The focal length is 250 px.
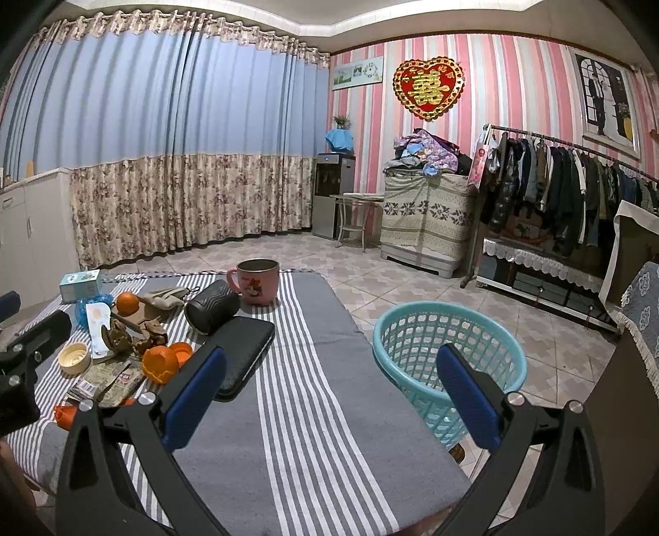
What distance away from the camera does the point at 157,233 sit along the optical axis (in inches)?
78.25

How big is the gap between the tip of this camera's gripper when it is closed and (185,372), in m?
0.075

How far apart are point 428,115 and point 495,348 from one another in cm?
256.6

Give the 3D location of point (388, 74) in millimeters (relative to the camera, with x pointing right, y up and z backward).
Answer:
(667, 2254, -2243)

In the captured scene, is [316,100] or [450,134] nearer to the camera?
[450,134]

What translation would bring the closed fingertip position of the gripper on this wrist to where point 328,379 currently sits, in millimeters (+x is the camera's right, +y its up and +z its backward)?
(-3, -94, -156)

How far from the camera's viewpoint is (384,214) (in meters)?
2.271

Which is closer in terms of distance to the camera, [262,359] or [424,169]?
[262,359]

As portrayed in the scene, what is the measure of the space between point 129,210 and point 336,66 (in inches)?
120.99

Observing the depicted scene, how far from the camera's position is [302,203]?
3.088m

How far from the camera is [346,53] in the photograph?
2.495m

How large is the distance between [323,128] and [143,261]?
265.2 centimetres

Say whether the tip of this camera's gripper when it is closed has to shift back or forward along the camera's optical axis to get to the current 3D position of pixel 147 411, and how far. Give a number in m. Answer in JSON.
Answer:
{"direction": "back", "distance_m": 0.076}

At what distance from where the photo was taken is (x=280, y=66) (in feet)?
7.337

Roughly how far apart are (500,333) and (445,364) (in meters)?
0.367

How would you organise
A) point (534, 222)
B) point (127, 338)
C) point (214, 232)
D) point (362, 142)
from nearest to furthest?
point (127, 338), point (534, 222), point (214, 232), point (362, 142)

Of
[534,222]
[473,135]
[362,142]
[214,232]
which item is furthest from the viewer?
[362,142]

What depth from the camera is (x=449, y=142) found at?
1.913 m

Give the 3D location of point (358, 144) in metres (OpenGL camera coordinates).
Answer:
(0.338, 1.506, -2.792)

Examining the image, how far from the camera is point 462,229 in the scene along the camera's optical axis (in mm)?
1860

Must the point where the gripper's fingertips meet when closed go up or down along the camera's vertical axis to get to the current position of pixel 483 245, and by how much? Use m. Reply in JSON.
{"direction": "up", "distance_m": 0.236}

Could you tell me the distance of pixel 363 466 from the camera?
171mm

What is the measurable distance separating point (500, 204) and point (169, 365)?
6.387ft

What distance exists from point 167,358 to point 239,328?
123 mm

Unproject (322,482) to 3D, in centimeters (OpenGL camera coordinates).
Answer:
(-0.7, -17.5, -15.6)

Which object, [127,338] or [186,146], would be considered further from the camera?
[186,146]

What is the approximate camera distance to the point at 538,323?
1.287m
